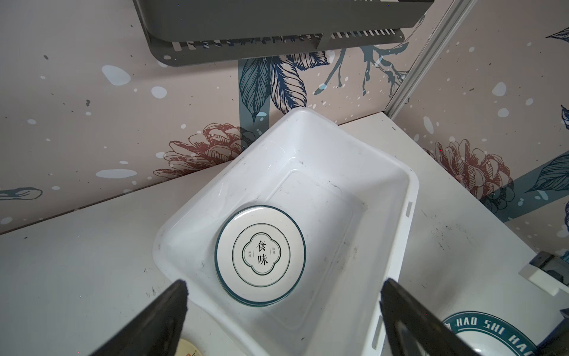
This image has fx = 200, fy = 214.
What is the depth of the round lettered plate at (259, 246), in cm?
40.2
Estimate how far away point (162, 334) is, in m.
0.077
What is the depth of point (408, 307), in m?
0.075
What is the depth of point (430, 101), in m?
0.713
